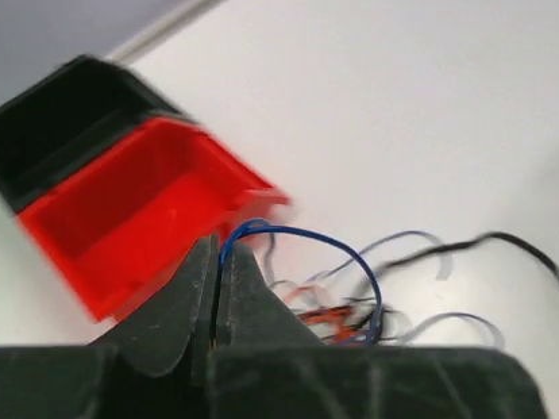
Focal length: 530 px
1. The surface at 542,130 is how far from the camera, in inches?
19.5 in.
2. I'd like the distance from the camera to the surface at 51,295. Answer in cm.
44.1 cm.
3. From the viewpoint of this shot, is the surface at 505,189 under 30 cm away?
No.
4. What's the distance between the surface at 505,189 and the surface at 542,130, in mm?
79 mm.
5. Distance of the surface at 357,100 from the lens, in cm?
53.1 cm.
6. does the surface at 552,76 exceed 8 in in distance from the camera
Yes.
